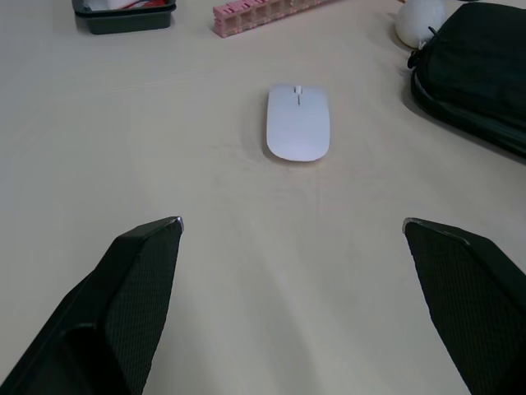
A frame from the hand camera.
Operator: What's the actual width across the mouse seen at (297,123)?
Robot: The mouse seen at (297,123): about 2.2 in.
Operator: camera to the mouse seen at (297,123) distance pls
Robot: Its depth is about 11.2 in.
